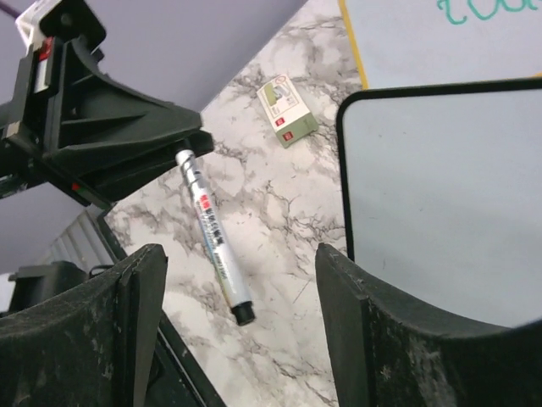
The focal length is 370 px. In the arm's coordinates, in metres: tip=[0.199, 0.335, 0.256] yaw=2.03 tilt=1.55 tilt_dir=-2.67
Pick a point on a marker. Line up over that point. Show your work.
Marker: pixel (234, 288)
Spot straight below the gripper: (378, 381)
Error right in the picture ≈ -0.010 m
Error up in the picture ≈ -0.007 m (measured parallel to the ground, though from here the point appears above the landing spot)
Picture right, in the arm's axes = (cos(yaw), sin(yaw)) = (cos(2.03), sin(2.03)) = (-0.443, 0.896)
Picture up, in the arm's axes = (-sin(yaw), cos(yaw)) = (-0.896, -0.443)
Move = error right × picture right + error up × picture up = -0.010 × (-0.443, 0.896) + (-0.007) × (-0.896, -0.443) = (0.011, -0.006) m
Target = tip + move = (0.199, 0.335) + (0.011, -0.006) = (0.210, 0.329) m
Length of the move = √(0.011² + (-0.006)²) = 0.013 m
Lined up before moving (within 0.02 m)? 0.013 < 0.02, so yes
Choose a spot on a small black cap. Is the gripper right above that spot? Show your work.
Small black cap: pixel (241, 311)
Spot straight below the gripper: (378, 381)
Error right in the picture ≈ -0.008 m
Error up in the picture ≈ -0.017 m (measured parallel to the ground, though from here the point appears above the landing spot)
Picture right, in the arm's axes = (cos(yaw), sin(yaw)) = (cos(2.03), sin(2.03)) = (-0.443, 0.896)
Picture up, in the arm's axes = (-sin(yaw), cos(yaw)) = (-0.896, -0.443)
Move = error right × picture right + error up × picture up = -0.008 × (-0.443, 0.896) + (-0.017) × (-0.896, -0.443) = (0.019, 0.000) m
Target = tip + move = (0.199, 0.335) + (0.019, 0.000) = (0.218, 0.335) m
Length of the move = √(0.019² + 0.000²) = 0.019 m
Lined up (within 0.02 m)? 0.019 < 0.02, so yes
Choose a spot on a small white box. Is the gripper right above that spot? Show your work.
Small white box: pixel (294, 123)
Spot straight below the gripper: (378, 381)
Error right in the picture ≈ -0.035 m
Error up in the picture ≈ 0.313 m
Picture right, in the arm's axes = (cos(yaw), sin(yaw)) = (cos(2.03), sin(2.03)) = (-0.443, 0.896)
Picture up, in the arm's axes = (-sin(yaw), cos(yaw)) = (-0.896, -0.443)
Move = error right × picture right + error up × picture up = -0.035 × (-0.443, 0.896) + 0.313 × (-0.896, -0.443) = (-0.265, -0.170) m
Target = tip + move = (0.199, 0.335) + (-0.265, -0.170) = (-0.066, 0.165) m
Length of the move = √((-0.265)² + (-0.170)²) = 0.315 m
Lined up (within 0.02 m)? 0.315 ≥ 0.02, so no
